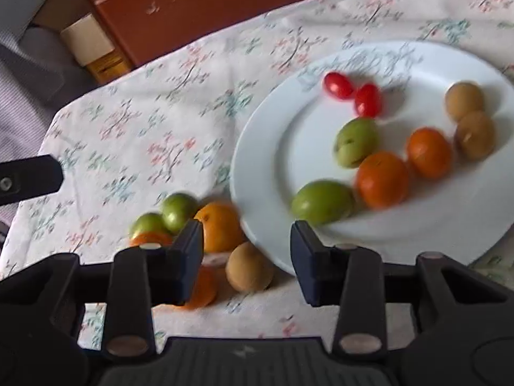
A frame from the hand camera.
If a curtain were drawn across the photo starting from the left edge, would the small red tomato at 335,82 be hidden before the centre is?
no
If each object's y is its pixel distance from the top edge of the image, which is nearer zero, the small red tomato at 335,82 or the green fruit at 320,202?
the small red tomato
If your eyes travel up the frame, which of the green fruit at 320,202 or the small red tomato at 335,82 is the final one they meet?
the small red tomato
